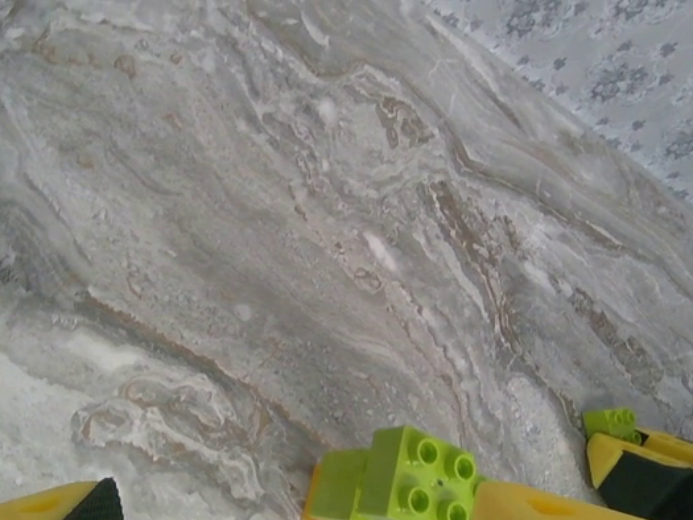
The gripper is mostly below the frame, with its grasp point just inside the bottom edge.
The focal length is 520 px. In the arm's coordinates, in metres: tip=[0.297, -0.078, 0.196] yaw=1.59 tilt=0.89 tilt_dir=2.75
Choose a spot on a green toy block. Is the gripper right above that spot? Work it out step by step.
Green toy block: at (615, 422)
Where the gripper would land: (126, 503)
Gap right in the image ≈ 0.346 m
Gap up in the image ≈ 0.055 m
Image right, in the arm's axes = (cos(yaw), sin(yaw)) = (cos(1.59), sin(1.59)) = (-0.019, 1.000)
Image up, in the arm's axes = (-sin(yaw), cos(yaw)) = (-1.000, -0.019)
Move = gap right * image right + gap up * image up = 0.346 * (-0.019, 1.000) + 0.055 * (-1.000, -0.019) = (-0.062, 0.345) m
New position = tip + move = (0.297, -0.078) + (-0.062, 0.345) = (0.235, 0.267) m
Length of the move = sqrt((-0.062)^2 + 0.345^2) = 0.351 m
Lined up (within 0.02 m)? 0.351 >= 0.02, so no
